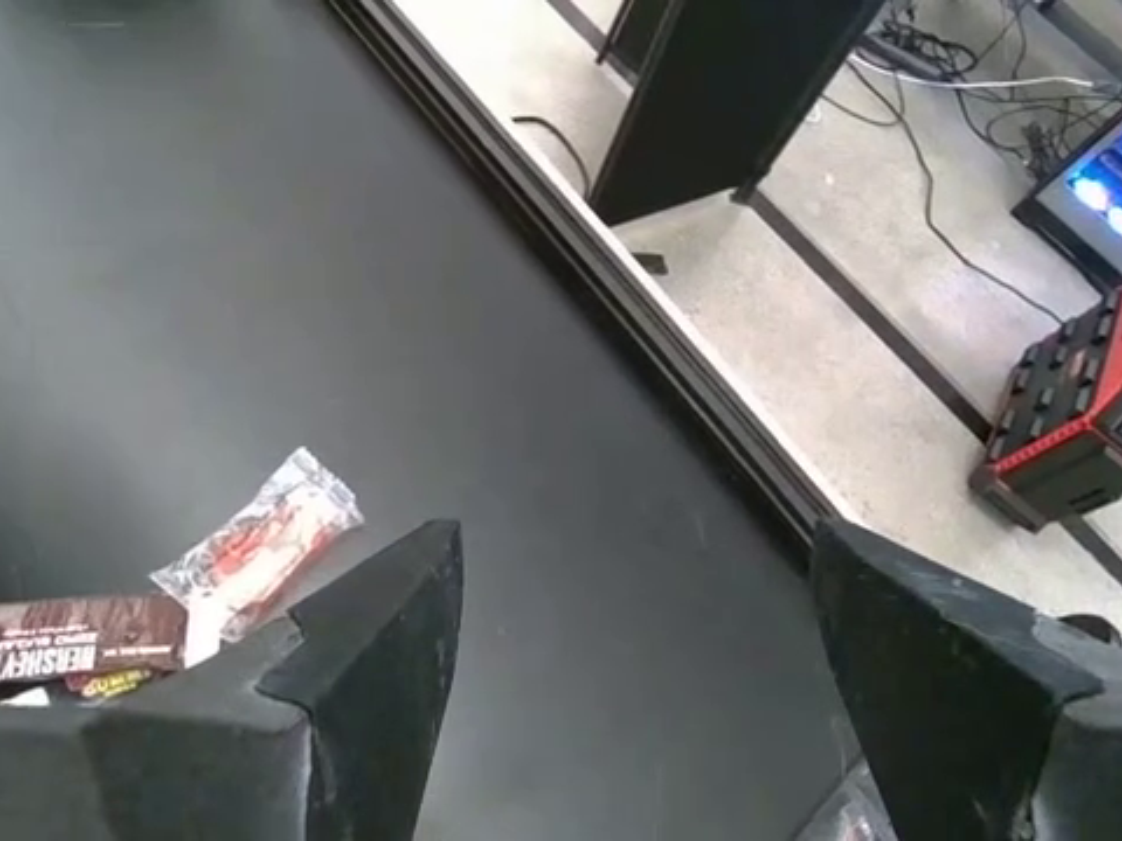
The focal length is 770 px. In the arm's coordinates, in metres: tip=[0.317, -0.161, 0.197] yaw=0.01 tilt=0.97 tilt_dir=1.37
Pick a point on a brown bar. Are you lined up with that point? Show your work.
Brown bar: at (59, 648)
Spot straight below the gripper: (427, 765)
Gap right in the picture ≈ -0.123 m
Gap up in the picture ≈ 0.025 m
Picture right, in the arm's axes = (cos(yaw), sin(yaw)) = (cos(0.01), sin(0.01)) = (1.000, 0.010)
Picture up, in the arm's axes = (-sin(yaw), cos(yaw)) = (-0.010, 1.000)
Move = gap right · picture right + gap up · picture up = -0.123 · (1.000, 0.010) + 0.025 · (-0.010, 1.000) = (-0.123, 0.024) m
Goal = tip + move = (0.317, -0.161) + (-0.123, 0.024) = (0.194, -0.137) m
Length of the move = √((-0.123)² + 0.024²) = 0.125 m
Lined up (within 0.02 m)? 0.125 ≥ 0.02, so no
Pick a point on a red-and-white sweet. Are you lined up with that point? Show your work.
Red-and-white sweet: at (265, 543)
Spot straight below the gripper: (427, 765)
Gap right in the picture ≈ -0.069 m
Gap up in the picture ≈ 0.070 m
Picture right, in the arm's axes = (cos(yaw), sin(yaw)) = (cos(0.01), sin(0.01)) = (1.000, 0.010)
Picture up, in the arm's axes = (-sin(yaw), cos(yaw)) = (-0.010, 1.000)
Move = gap right · picture right + gap up · picture up = -0.069 · (1.000, 0.010) + 0.070 · (-0.010, 1.000) = (-0.070, 0.069) m
Goal = tip + move = (0.317, -0.161) + (-0.070, 0.069) = (0.247, -0.092) m
Length of the move = √((-0.070)² + 0.069²) = 0.098 m
Lined up (within 0.02 m)? 0.098 ≥ 0.02, so no
